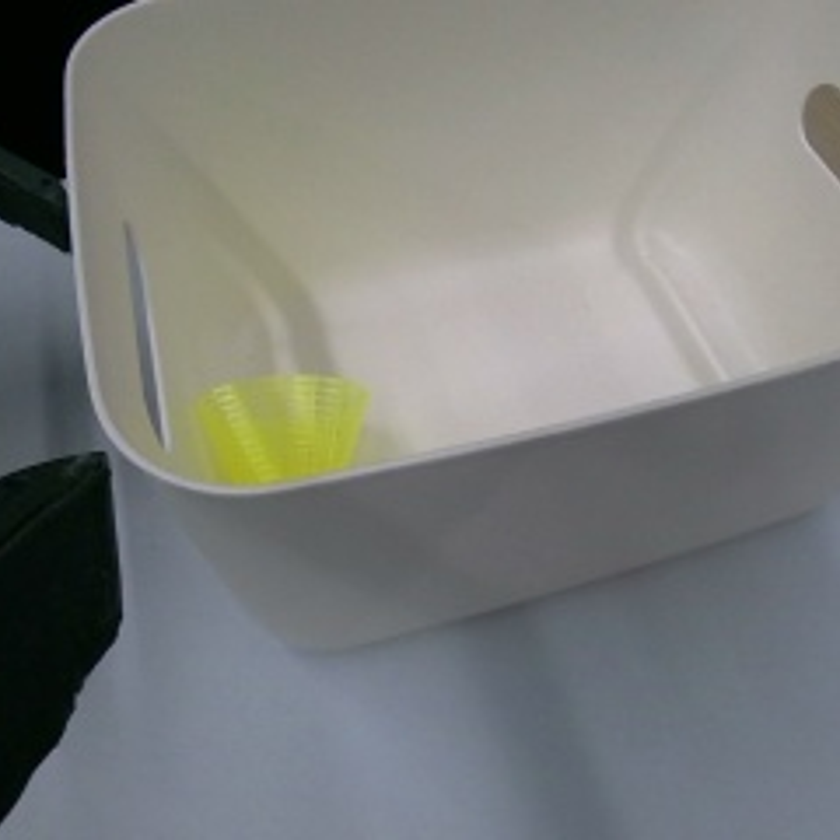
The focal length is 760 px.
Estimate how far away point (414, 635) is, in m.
0.282
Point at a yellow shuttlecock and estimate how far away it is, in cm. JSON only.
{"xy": [281, 421], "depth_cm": 27.1}
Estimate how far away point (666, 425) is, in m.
0.167
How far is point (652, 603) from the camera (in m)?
0.289
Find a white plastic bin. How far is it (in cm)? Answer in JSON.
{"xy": [663, 236], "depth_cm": 37.5}
